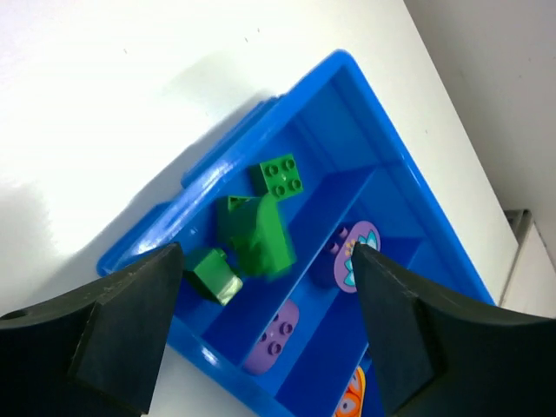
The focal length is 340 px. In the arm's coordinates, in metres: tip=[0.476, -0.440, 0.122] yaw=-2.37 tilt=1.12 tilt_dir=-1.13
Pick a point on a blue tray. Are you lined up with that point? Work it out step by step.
Blue tray: pixel (360, 174)
Spot straight below the gripper: (203, 254)
Offset right in the image ≈ 0.123 m
Offset up in the image ≈ 0.065 m
Image right, in the arm's axes = (cos(yaw), sin(yaw)) = (cos(-2.37), sin(-2.37)) = (-0.717, -0.697)
Image up, in the arm's axes = (-sin(yaw), cos(yaw)) = (0.697, -0.717)
Move = offset right × image right + offset up × image up = 0.123 × (-0.717, -0.697) + 0.065 × (0.697, -0.717) = (-0.043, -0.132) m
Target = tip + move = (0.476, -0.440) + (-0.043, -0.132) = (0.433, -0.572) m
Distance to move = √((-0.043)² + (-0.132)²) = 0.139 m
Lined up (within 0.02 m)? 0.139 ≥ 0.02, so no
